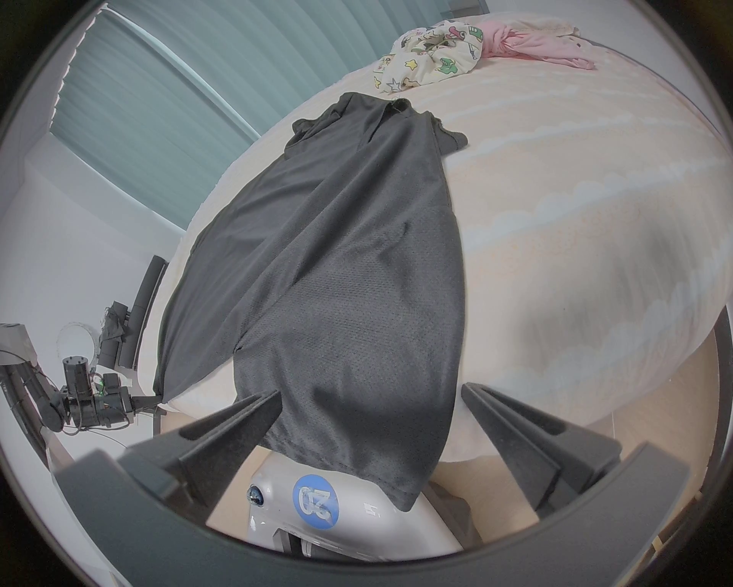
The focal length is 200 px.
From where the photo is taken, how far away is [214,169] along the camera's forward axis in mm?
1377

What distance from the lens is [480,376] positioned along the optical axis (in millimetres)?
75

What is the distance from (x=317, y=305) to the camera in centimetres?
11.8

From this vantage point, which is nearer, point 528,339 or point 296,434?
point 528,339

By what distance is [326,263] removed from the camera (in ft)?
0.42

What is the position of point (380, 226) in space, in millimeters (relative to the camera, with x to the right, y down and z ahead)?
(9, -43, 123)

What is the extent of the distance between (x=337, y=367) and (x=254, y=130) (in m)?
1.93

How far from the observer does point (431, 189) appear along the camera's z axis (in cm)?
11.8

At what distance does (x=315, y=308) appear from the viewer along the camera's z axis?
0.12 meters

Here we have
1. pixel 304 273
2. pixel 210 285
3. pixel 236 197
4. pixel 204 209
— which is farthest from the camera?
pixel 204 209

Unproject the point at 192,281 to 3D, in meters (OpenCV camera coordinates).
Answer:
(-0.332, -0.024, 0.305)

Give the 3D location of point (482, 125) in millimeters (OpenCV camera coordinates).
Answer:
(104, -149, 127)

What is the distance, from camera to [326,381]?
10.3cm

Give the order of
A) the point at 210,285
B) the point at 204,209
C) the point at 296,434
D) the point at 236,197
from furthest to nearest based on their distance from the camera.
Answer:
the point at 204,209 → the point at 236,197 → the point at 210,285 → the point at 296,434

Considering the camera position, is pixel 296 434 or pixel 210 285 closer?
pixel 296 434

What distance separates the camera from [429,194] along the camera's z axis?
0.12 m

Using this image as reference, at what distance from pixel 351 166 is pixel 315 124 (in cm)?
29.2

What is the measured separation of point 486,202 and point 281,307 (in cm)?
14.8

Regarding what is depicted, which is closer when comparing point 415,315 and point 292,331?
point 415,315

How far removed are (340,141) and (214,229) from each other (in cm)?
33.6

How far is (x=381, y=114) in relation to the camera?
198mm

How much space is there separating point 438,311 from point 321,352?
68 mm

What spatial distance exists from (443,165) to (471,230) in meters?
0.07
